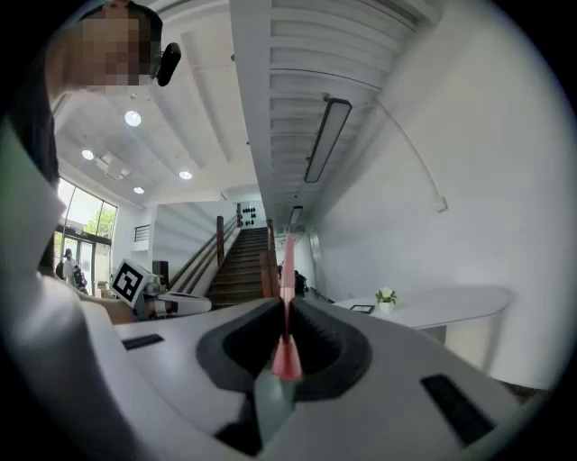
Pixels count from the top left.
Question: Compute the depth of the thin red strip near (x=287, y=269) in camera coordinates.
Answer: Roughly 0.118 metres.

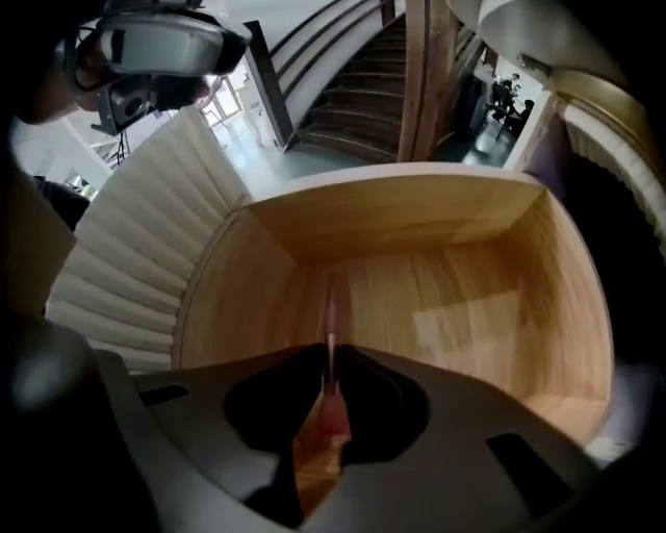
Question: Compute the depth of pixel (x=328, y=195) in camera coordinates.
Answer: Roughly 0.102 metres.

